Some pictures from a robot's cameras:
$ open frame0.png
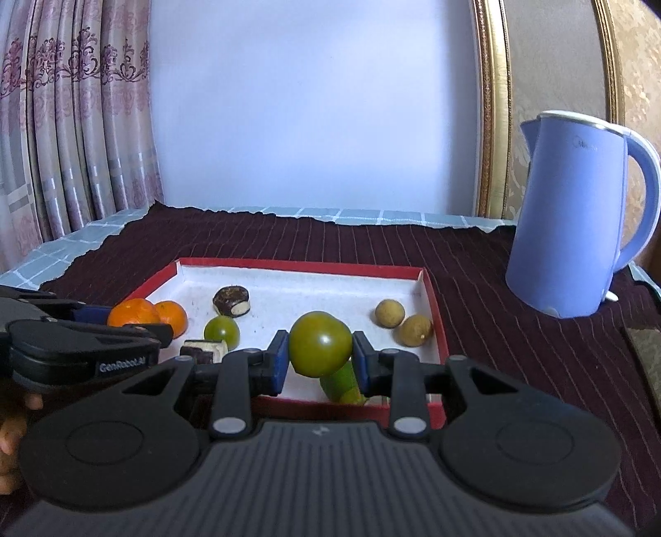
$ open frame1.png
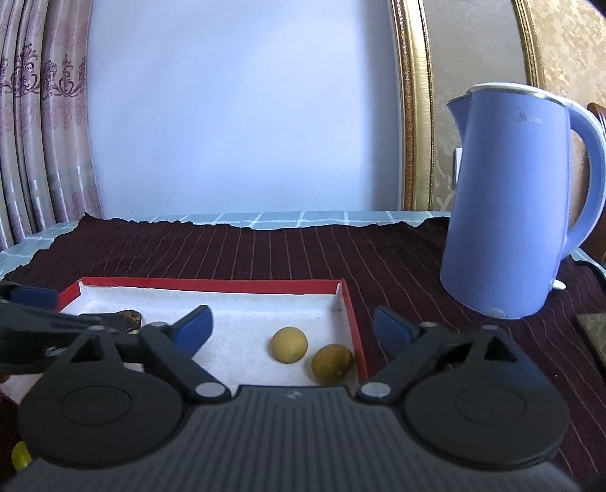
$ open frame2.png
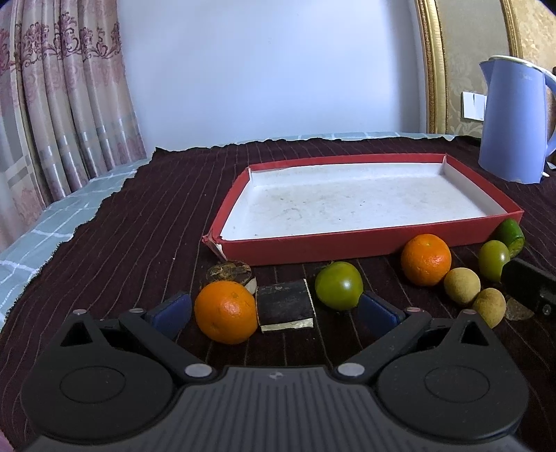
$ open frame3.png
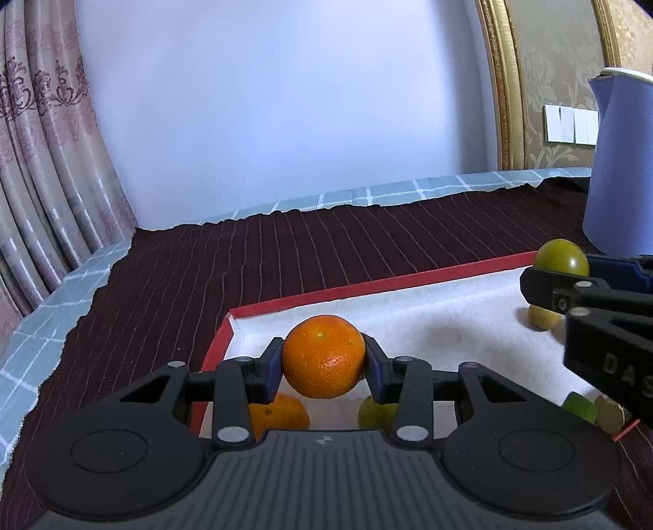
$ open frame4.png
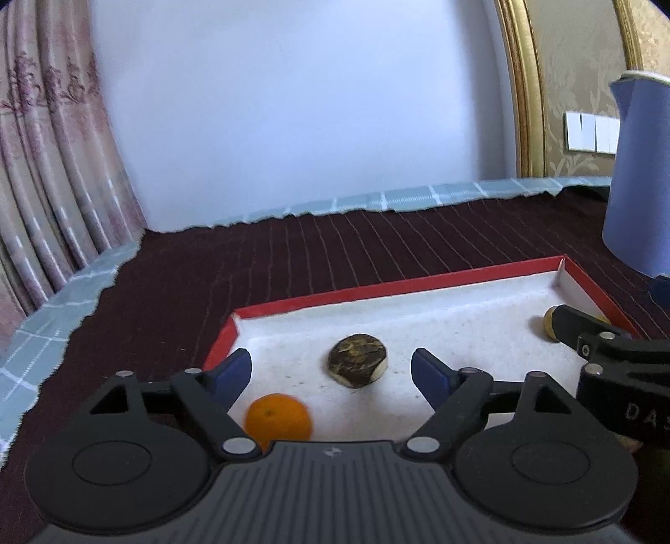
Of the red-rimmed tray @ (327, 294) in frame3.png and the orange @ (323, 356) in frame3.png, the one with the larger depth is the red-rimmed tray.
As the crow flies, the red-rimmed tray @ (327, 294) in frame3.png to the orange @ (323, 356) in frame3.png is 6 inches.
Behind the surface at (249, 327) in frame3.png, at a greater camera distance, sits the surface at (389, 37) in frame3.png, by 12 inches.
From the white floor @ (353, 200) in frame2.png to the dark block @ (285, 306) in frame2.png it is 8 inches.
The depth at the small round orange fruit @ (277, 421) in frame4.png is 7 inches.
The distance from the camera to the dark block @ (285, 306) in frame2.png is 6 inches.
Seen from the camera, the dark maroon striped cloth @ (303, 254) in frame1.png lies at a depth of 15 inches.
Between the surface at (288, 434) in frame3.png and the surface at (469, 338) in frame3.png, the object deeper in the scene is the surface at (469, 338) in frame3.png.
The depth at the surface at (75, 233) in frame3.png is 29 inches.
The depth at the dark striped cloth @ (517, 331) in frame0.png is 10 inches.
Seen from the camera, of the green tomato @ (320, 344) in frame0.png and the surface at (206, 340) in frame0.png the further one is the surface at (206, 340) in frame0.png.
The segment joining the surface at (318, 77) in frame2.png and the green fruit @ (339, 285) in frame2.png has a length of 33 inches.
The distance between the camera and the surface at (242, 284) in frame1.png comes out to 10 inches.
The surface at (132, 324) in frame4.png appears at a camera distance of 14 inches.
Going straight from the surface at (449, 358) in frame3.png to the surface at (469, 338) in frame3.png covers 1 inch.
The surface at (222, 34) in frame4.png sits 24 inches from the camera.
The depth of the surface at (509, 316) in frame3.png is 9 inches.
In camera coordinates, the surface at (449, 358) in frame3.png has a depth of 8 inches.
